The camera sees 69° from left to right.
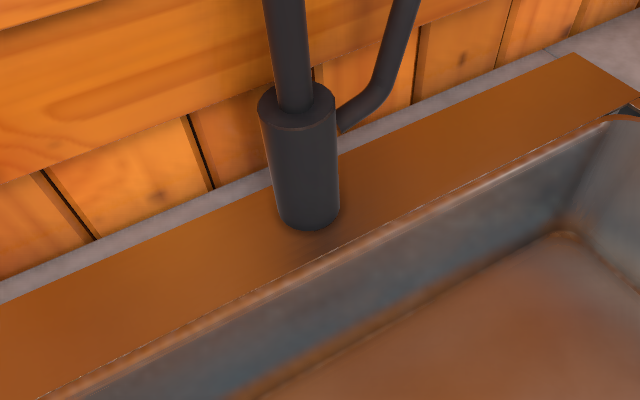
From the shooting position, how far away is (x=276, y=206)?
0.364 metres

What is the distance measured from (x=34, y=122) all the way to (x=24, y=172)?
0.117 ft

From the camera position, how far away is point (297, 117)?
275 mm

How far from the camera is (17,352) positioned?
301 mm

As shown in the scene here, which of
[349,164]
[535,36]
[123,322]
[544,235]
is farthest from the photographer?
[544,235]

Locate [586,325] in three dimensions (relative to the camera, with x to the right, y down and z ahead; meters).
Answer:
(0.261, 0.123, 0.461)

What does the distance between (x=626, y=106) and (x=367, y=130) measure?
234mm

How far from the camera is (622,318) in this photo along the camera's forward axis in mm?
463

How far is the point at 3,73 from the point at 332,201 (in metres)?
0.205

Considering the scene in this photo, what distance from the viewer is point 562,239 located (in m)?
0.524

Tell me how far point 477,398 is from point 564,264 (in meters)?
0.181

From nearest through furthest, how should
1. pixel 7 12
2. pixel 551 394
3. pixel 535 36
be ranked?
pixel 7 12 < pixel 551 394 < pixel 535 36

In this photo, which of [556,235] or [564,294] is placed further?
[556,235]

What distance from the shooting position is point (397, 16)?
272 mm

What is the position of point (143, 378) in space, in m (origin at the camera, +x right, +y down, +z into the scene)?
(-0.117, 0.118, 0.311)

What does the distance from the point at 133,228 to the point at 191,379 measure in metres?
0.122

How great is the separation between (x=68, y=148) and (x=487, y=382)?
394 millimetres

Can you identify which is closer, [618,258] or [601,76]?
[601,76]

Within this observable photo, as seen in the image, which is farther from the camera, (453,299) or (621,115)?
(453,299)

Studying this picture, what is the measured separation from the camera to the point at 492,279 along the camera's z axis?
0.498m

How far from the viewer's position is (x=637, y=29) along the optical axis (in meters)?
0.487

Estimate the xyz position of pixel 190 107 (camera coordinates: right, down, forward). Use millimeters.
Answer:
(-83, -59, 302)

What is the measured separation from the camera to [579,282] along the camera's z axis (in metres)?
0.490
